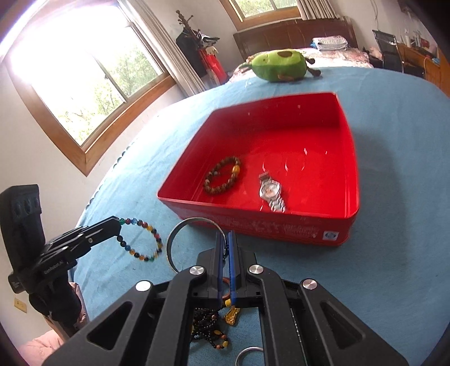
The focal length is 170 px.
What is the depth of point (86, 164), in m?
1.078
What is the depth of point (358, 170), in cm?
19.0
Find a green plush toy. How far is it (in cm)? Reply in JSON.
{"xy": [278, 65], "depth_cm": 40.2}
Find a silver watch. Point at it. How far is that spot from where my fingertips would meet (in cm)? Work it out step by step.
Where the fingertips would meet: at (226, 239), depth ≈ 12.9 cm
Silver watch: at (270, 188), depth ≈ 23.5 cm
Ahead = object depth - fingertip depth = 23.5 - 12.9 = 10.6 cm
Right of the fingertips ≈ 6.3 cm
Down from the fingertips ≈ -4.1 cm
Straight-line distance = √(ahead² + right² + down²) = √(10.6² + 6.3² + (-4.1)²) = 13.0 cm
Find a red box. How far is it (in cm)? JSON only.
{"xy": [297, 137], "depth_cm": 28.0}
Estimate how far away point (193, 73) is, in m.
1.752
